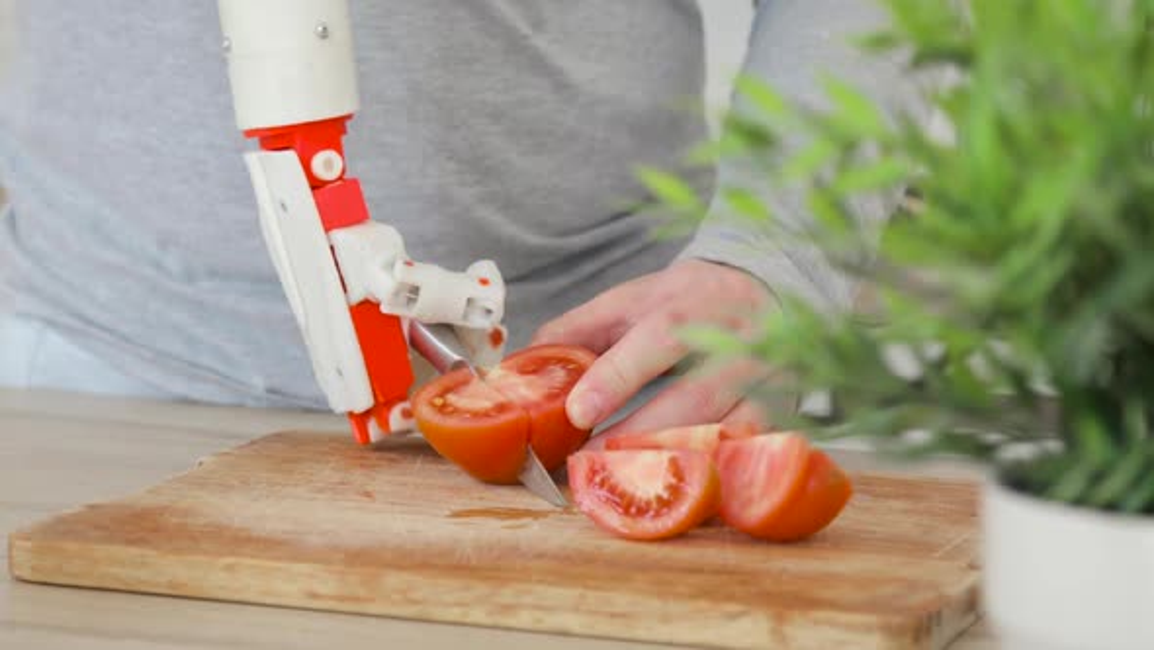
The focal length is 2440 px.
What's the span of the sliced tomato at (505, 412) along its longest direction?
A) 7.6 centimeters B) 13.6 centimeters

A

I'm curious how long the white prosthetic arm shell at (310, 277) is.
A) 11.1 centimeters B) 7.8 centimeters C) 5.5 centimeters D) 3.9 centimeters

A

